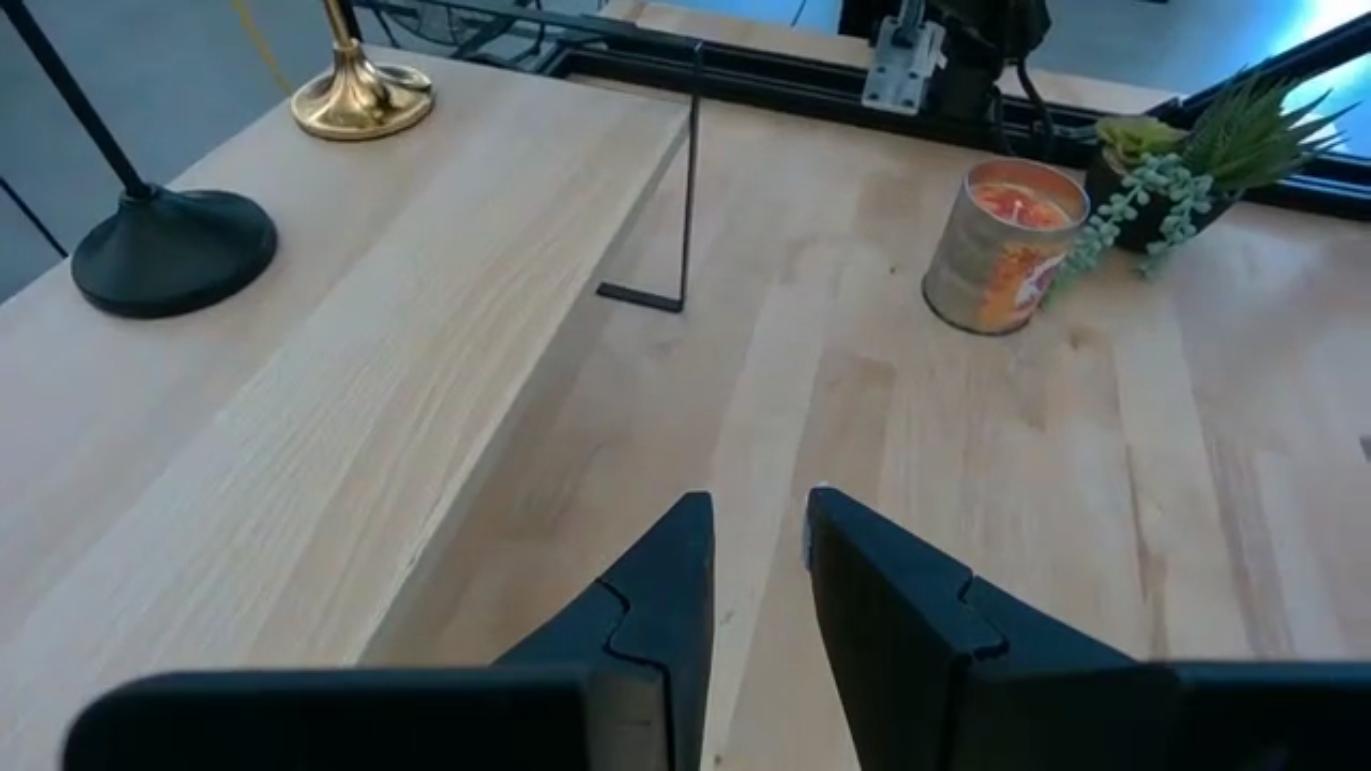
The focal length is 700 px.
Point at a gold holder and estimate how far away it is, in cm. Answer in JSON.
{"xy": [369, 99], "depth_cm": 33.0}
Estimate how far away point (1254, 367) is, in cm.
46.0
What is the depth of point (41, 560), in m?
0.19
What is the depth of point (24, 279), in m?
1.65
